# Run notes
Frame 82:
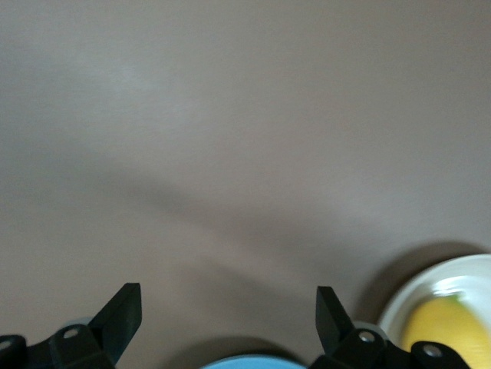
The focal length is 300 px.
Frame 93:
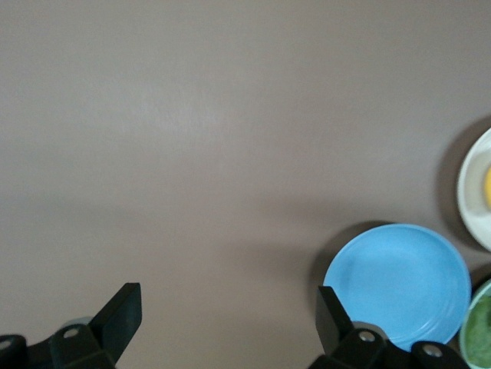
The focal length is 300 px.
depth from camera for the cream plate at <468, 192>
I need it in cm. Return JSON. {"result_cm": 39.5}
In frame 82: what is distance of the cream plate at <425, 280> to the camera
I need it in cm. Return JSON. {"result_cm": 27.6}
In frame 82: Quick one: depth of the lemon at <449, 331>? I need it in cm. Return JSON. {"result_cm": 25.5}
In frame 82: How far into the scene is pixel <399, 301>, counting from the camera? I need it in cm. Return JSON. {"result_cm": 27.4}
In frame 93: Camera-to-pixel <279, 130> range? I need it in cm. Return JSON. {"result_cm": 40.6}
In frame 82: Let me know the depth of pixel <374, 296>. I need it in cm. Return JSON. {"result_cm": 29.1}
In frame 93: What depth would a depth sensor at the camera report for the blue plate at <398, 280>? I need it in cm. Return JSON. {"result_cm": 41.7}
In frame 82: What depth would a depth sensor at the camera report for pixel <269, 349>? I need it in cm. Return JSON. {"result_cm": 28.9}
